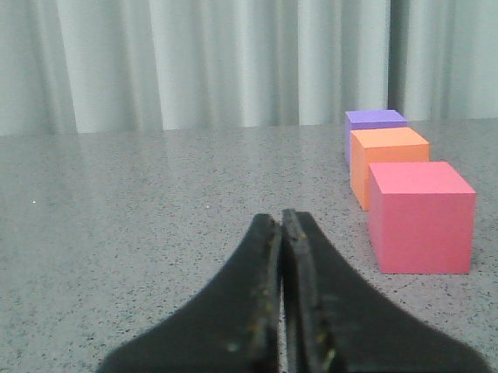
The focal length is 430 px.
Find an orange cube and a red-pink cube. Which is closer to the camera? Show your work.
Orange cube: pixel (379, 145), depth ≈ 38.2 cm
Red-pink cube: pixel (422, 209), depth ≈ 28.3 cm
Comparison: 28.3 < 38.2
Closer: red-pink cube
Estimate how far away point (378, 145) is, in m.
0.382
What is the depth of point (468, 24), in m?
0.697
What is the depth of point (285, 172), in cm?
50.4
